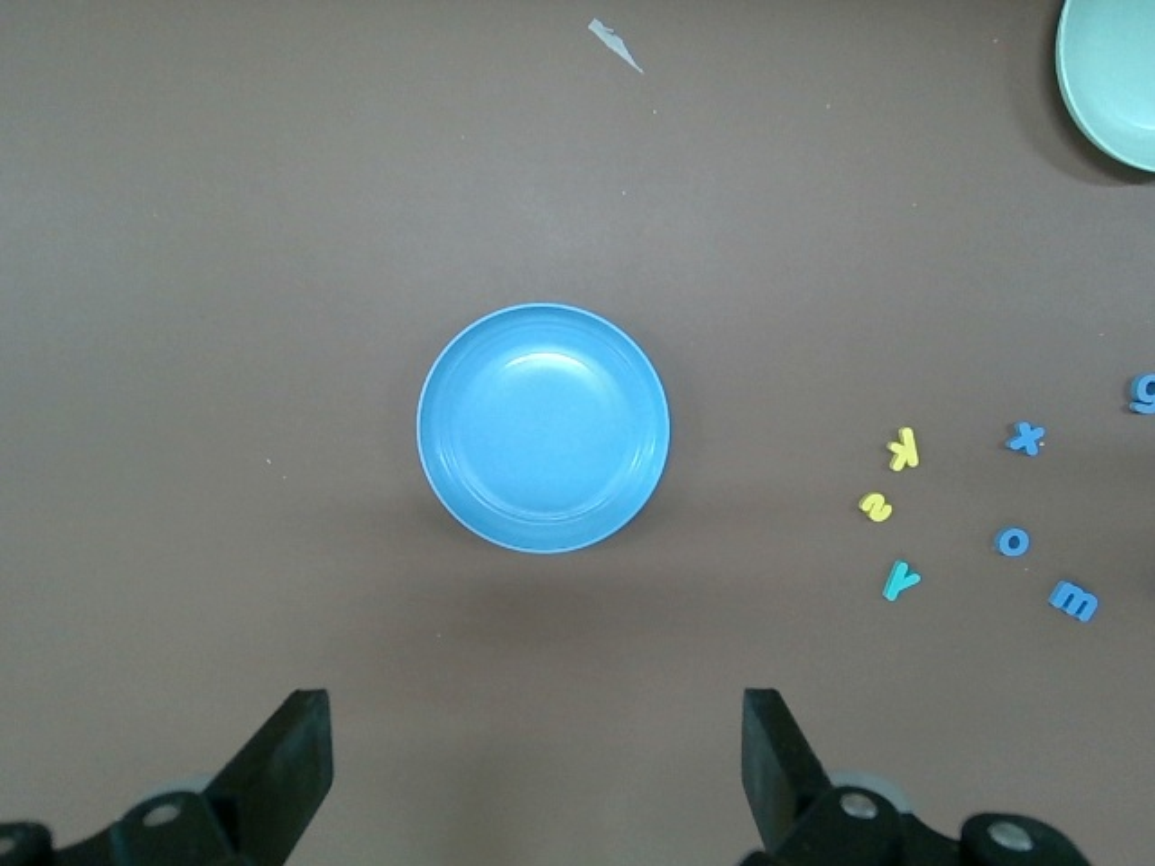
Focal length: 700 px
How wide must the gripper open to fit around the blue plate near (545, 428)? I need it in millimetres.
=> I'd estimate 198 millimetres.
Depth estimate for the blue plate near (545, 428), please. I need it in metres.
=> Depth: 0.565 metres.
